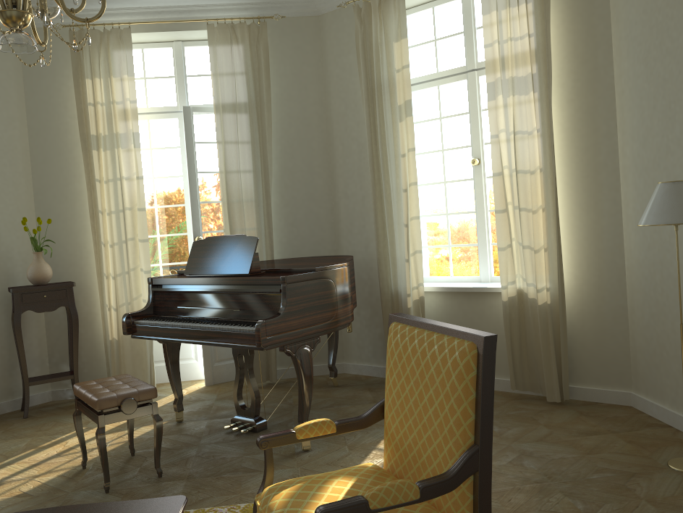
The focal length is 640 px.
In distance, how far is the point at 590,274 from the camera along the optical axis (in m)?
4.76

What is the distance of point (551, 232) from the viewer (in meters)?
4.76

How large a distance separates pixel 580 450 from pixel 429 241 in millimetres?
2560

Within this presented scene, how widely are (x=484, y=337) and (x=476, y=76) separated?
13.5 feet

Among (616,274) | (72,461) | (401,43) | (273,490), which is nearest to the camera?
(273,490)

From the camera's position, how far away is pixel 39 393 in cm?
600

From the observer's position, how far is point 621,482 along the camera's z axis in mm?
3368

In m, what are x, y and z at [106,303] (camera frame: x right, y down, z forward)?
(-2.17, 0.44, 5.95)

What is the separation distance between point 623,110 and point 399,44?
1913 mm

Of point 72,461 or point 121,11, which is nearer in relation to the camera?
point 72,461

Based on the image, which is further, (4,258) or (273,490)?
(4,258)

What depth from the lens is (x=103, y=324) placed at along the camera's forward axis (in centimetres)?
596

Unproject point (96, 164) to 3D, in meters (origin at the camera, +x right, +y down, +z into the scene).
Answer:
(-2.25, -0.85, 5.88)

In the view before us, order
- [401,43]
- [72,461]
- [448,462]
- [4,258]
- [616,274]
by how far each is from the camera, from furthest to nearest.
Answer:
[4,258] → [401,43] → [616,274] → [72,461] → [448,462]

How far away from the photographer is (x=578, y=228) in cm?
478

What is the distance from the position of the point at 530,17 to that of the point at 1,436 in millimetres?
5138

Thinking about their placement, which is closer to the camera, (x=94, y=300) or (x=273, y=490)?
(x=273, y=490)

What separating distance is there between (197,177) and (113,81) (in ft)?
3.73

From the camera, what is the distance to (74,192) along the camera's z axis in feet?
19.8

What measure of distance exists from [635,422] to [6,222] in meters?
5.41

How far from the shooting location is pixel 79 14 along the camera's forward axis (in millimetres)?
5914

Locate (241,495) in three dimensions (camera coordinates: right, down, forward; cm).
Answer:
(-55, 132, 356)

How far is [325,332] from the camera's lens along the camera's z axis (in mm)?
4332
